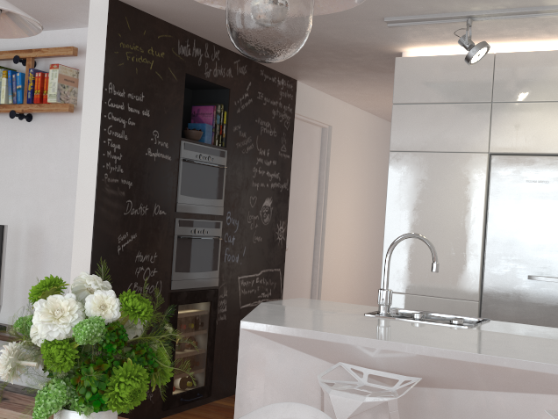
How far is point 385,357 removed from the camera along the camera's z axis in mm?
3118

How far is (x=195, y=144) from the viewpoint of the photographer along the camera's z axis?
5151 mm

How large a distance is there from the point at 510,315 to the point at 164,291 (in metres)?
2.13

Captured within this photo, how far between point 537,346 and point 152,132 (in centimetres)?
261

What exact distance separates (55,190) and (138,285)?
98 centimetres

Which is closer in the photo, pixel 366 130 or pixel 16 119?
pixel 16 119

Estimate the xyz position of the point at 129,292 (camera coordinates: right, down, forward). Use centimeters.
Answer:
(-31, 17, 160)

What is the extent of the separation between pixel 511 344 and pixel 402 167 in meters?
2.12

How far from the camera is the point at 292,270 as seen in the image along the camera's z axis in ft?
22.5

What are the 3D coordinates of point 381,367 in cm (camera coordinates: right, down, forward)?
(41, 64, 316)

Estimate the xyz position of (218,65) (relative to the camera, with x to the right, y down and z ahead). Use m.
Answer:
(-0.42, -1.00, 5.37)

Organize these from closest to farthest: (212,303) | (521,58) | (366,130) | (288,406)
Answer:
(288,406)
(521,58)
(212,303)
(366,130)

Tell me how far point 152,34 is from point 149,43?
63 mm

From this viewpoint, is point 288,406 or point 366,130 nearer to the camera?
point 288,406

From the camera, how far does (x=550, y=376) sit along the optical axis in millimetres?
2825

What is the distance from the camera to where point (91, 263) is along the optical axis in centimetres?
429

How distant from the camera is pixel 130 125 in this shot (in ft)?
14.9

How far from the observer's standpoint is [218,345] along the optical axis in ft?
18.3

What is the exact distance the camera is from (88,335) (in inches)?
57.8

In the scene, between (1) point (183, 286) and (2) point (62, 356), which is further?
(1) point (183, 286)

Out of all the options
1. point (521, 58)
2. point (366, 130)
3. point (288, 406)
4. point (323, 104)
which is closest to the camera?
point (288, 406)

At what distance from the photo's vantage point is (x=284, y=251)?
6.47 m

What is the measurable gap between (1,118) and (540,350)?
3.96 meters
